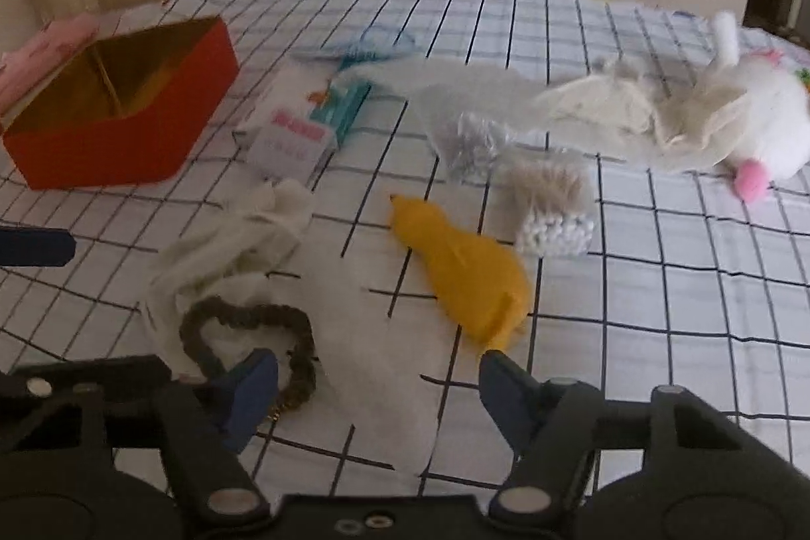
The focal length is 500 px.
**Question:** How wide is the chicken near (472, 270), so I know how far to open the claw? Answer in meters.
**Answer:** 0.040 m

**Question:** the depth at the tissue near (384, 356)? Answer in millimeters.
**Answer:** 239 mm

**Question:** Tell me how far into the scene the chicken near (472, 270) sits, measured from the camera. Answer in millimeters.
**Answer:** 237 mm

